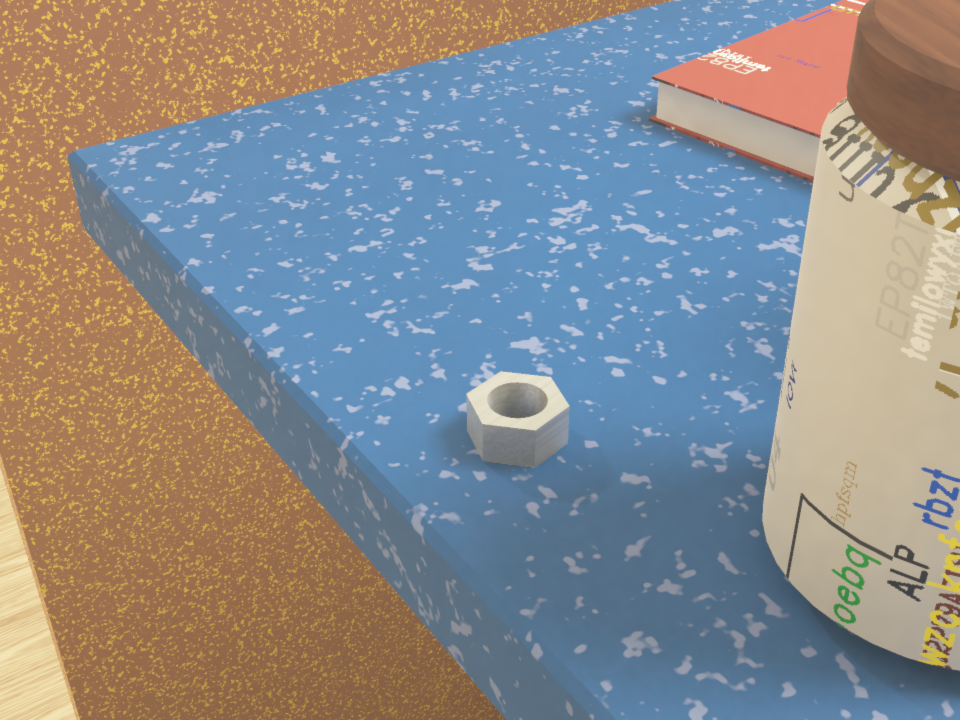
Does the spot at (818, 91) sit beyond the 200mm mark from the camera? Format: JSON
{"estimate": true}

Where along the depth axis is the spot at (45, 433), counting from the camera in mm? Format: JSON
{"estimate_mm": 773}

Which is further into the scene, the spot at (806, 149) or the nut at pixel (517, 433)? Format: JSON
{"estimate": "spot at (806, 149)"}

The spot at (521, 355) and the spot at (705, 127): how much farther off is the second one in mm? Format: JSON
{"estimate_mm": 98}

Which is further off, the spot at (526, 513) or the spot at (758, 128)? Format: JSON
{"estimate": "spot at (758, 128)"}

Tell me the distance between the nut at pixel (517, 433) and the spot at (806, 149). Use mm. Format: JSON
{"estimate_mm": 163}

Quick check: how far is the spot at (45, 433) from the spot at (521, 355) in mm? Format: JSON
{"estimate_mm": 562}

